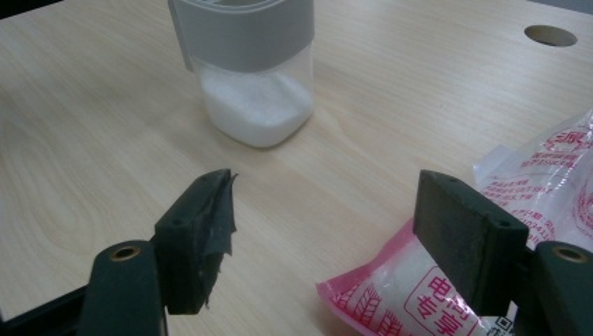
Query: Let me know the depth of point column 217, row 73. In meters, please. Tell me briefly.
Result: Approximately 0.188 m.
Query: How distant is the pink bag at pixel column 427, row 294 from point column 242, row 297 in meters? Answer in a sentence. Answer skip if you can't see it.
Result: The distance is about 0.092 m.
